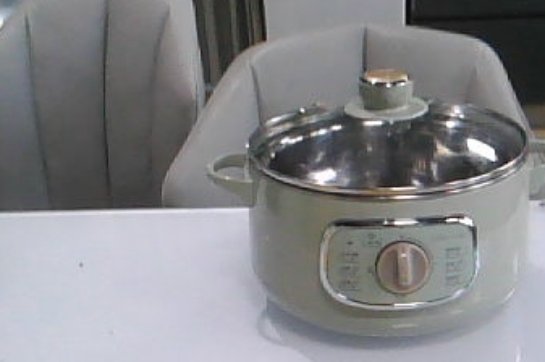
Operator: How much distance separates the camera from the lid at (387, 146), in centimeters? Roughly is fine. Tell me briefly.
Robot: From where the picture was taken, the lid at (387, 146) is about 64 centimeters away.
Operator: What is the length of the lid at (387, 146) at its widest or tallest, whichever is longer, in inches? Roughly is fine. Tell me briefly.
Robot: The longest measurement of the lid at (387, 146) is around 9 inches.
